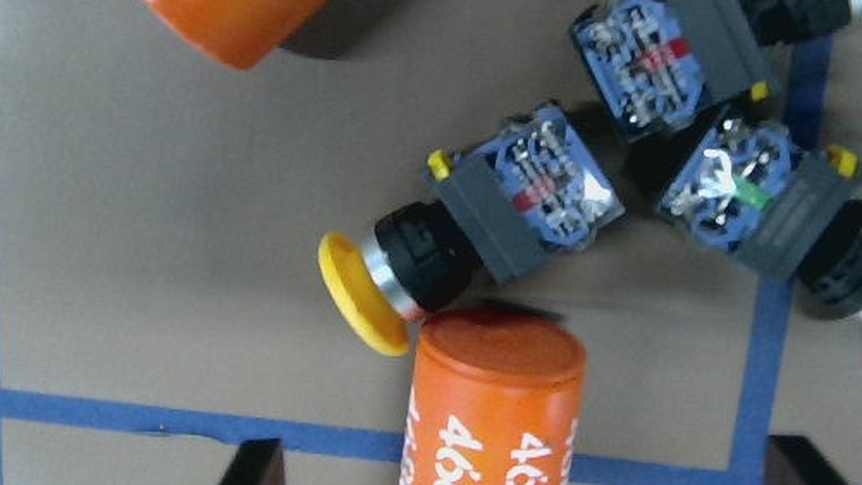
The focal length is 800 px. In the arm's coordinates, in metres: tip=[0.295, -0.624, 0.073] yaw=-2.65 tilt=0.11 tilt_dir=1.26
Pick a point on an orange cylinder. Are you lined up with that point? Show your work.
Orange cylinder: at (489, 453)
Spot straight below the gripper: (530, 363)
Error right in the image ≈ -0.010 m
Error up in the image ≈ -0.021 m
Image right, in the arm's axes = (cos(yaw), sin(yaw)) = (cos(-2.65), sin(-2.65)) = (-0.882, -0.472)
Image up, in the arm's axes = (-sin(yaw), cos(yaw)) = (0.472, -0.882)
Move = error right · image right + error up · image up = -0.010 · (-0.882, -0.472) + (-0.021) · (0.472, -0.882) = (-0.001, 0.023) m
Target = tip + move = (0.295, -0.624) + (-0.001, 0.023) = (0.294, -0.601) m
Length of the move = √((-0.001)² + 0.023²) = 0.023 m
Lined up (within 0.02 m)? 0.023 ≥ 0.02, so no
